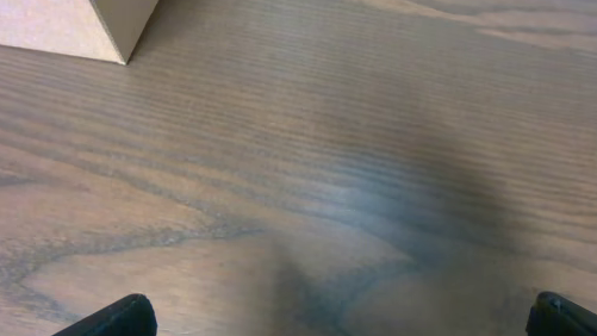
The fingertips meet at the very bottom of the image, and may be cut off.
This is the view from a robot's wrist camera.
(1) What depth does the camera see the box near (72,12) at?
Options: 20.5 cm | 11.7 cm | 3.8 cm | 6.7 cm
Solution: 20.5 cm
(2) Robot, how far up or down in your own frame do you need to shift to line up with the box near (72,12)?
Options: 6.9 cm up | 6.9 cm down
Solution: 6.9 cm up
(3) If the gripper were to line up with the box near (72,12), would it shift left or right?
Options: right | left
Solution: left
